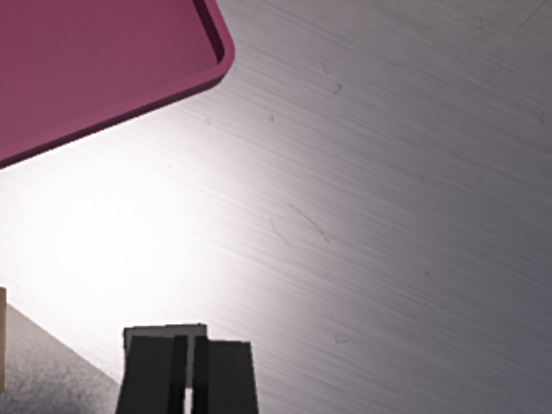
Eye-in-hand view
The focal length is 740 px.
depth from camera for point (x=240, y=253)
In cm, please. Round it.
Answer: 39 cm.
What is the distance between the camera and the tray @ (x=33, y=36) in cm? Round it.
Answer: 37 cm.
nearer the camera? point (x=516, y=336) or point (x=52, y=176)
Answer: Point (x=52, y=176).
